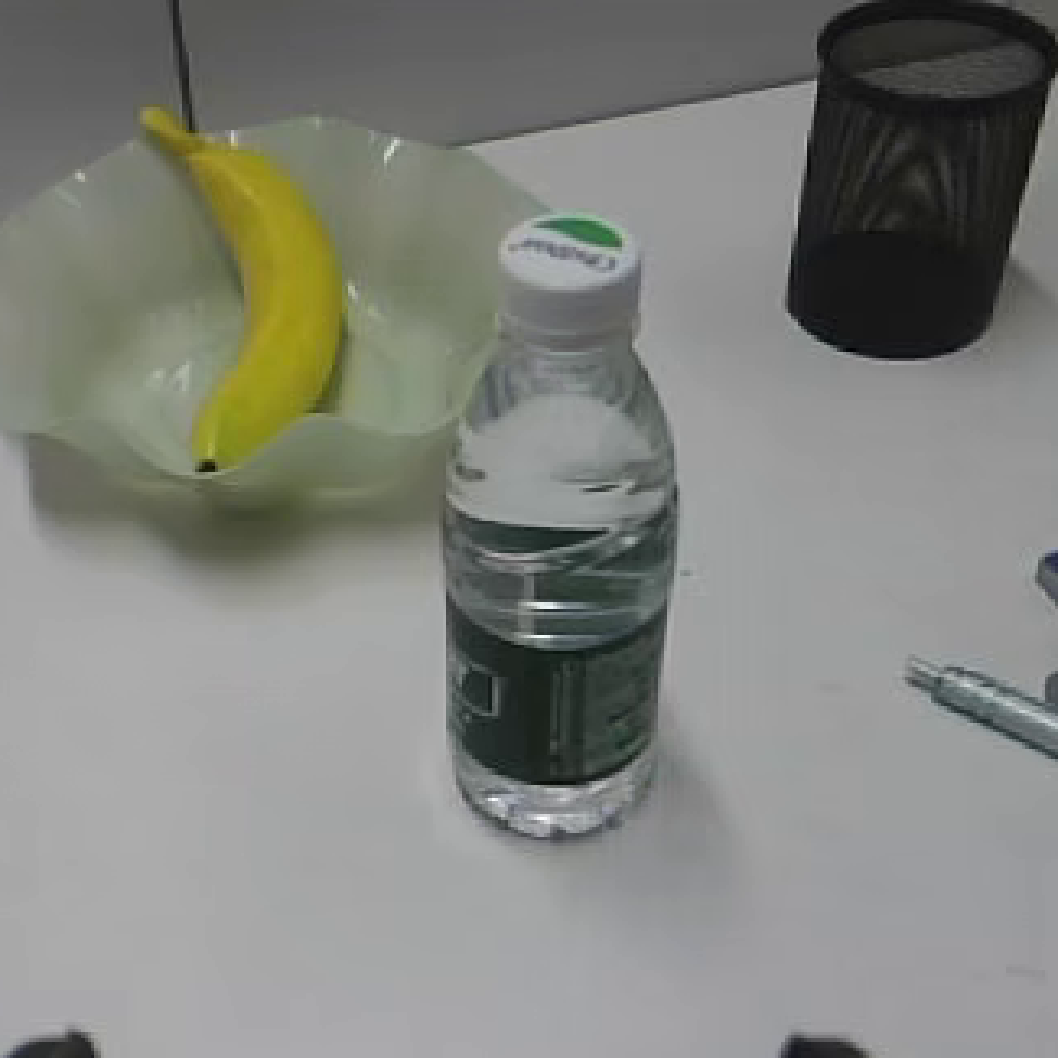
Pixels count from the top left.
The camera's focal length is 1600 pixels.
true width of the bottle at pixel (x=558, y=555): 5.7 centimetres
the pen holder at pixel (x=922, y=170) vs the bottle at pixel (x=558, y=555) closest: the bottle
